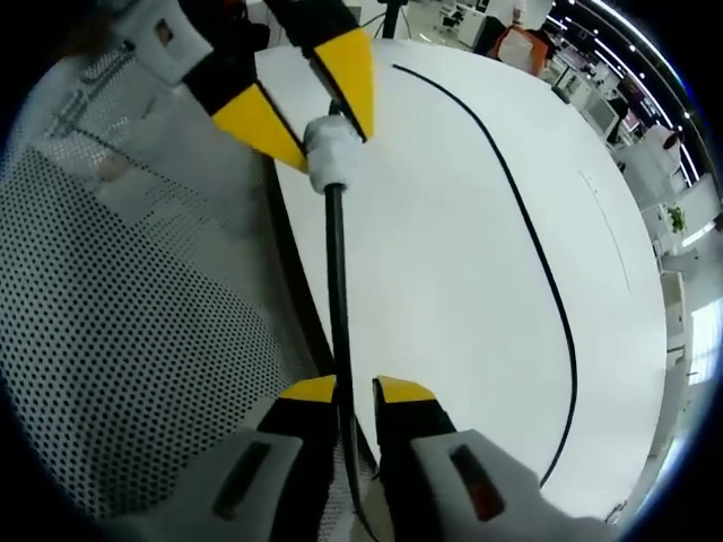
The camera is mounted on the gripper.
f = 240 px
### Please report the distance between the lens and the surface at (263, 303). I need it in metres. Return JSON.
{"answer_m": 0.179}

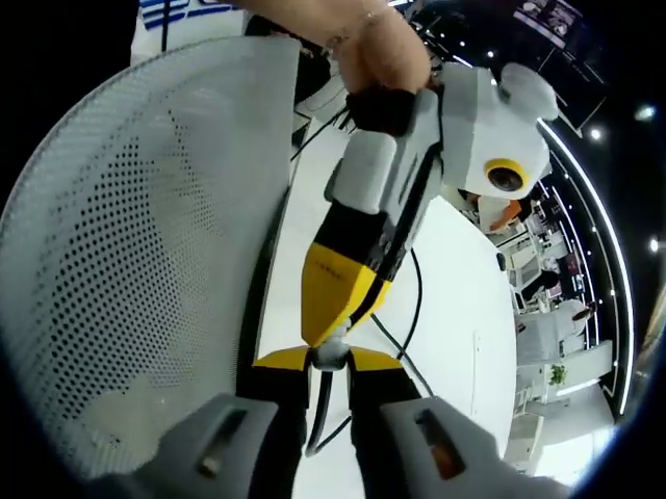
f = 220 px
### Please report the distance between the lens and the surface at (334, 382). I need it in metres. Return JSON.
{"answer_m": 0.258}

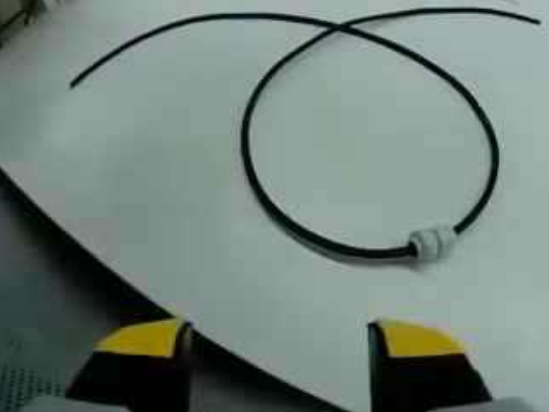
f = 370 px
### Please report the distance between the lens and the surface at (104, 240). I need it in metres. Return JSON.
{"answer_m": 0.258}

